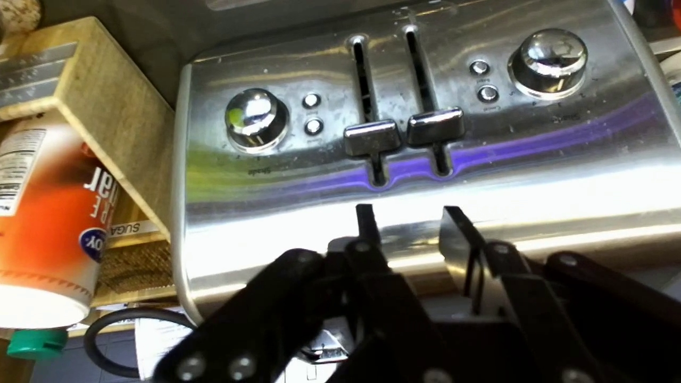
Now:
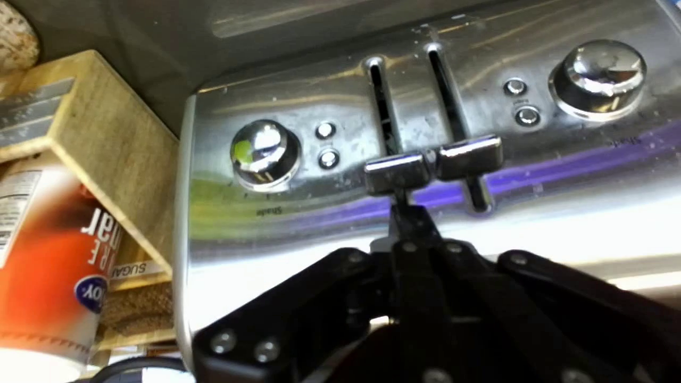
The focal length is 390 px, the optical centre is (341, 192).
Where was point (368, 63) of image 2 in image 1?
[352, 40]
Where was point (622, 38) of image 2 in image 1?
[572, 29]
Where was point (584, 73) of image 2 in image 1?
[538, 58]
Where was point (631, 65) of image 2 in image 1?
[578, 53]
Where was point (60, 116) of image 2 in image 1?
[65, 78]
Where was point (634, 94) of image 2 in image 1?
[577, 78]
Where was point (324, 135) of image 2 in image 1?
[310, 105]
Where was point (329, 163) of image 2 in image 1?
[313, 129]
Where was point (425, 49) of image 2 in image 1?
[404, 30]
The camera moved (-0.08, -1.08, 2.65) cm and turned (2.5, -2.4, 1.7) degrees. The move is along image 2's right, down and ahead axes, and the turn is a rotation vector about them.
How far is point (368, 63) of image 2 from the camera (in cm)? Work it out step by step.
In image 1: (352, 40)
Lens distortion: small
With the camera's turn undone = (352, 40) rotated by (-2.5, 2.4, -1.7) degrees = (364, 59)
Shift in x = 364 - 368 = -4 px, too small to triangulate
Depth by eye ≈ 23.2 cm
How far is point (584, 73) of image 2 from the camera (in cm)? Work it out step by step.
In image 1: (538, 58)
Lens distortion: small
With the camera's turn undone = (538, 58) rotated by (-2.5, 2.4, -1.7) degrees = (552, 68)
Shift in x = 552 - 584 = -32 px
Pixels from centre = 552 - 341 = 211 px
Depth = (focal length * move right - pixels from centre * move ahead) / shift = (390 * (-0.08) - 211 * 2.65) / (-32) = (-31.2 - 559.15) / (-32) = -590.35 / (-32) = 18.4 cm
